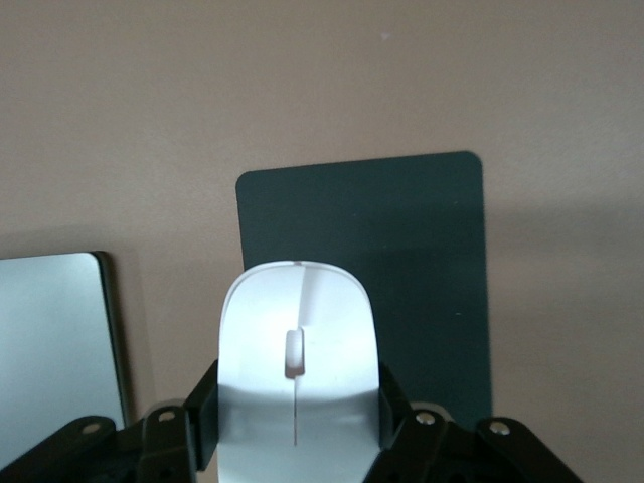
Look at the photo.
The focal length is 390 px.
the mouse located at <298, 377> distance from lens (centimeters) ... 12.6
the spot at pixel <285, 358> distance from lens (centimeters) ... 12.6
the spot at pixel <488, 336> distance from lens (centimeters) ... 26.0
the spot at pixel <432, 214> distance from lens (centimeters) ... 25.6
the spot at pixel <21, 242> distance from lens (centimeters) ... 28.8
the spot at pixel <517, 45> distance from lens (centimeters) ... 24.2
